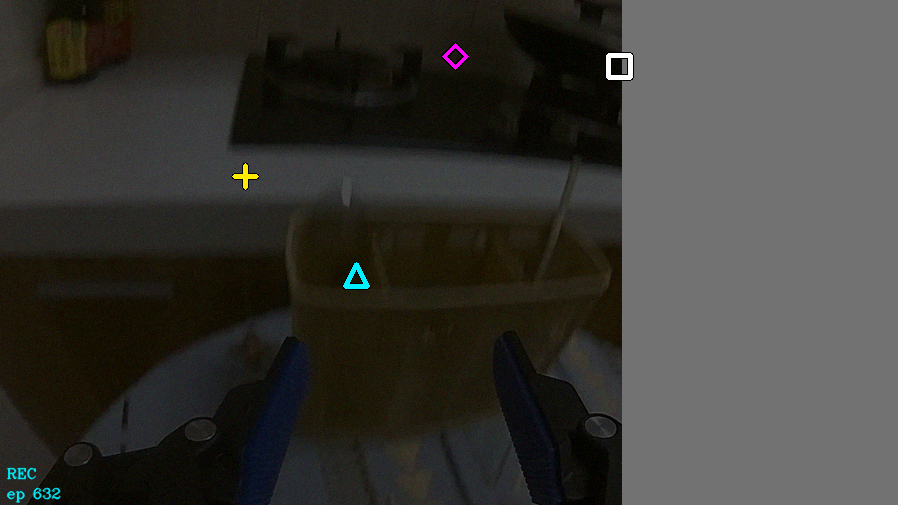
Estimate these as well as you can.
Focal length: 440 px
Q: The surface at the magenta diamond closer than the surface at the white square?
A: No.
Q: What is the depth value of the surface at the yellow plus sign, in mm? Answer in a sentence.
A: Measured from the camera, the surface at the yellow plus sign is 347 mm away.
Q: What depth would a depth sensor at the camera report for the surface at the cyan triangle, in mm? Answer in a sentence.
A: The estimated depth of the surface at the cyan triangle from the camera is 276 mm.
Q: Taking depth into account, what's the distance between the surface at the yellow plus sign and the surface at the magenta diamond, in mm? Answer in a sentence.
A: A straight line from the surface at the yellow plus sign to the surface at the magenta diamond would be 699 mm long.
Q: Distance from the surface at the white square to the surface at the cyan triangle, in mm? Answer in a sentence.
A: The surface at the cyan triangle and the surface at the white square sit about 552 mm from each other.
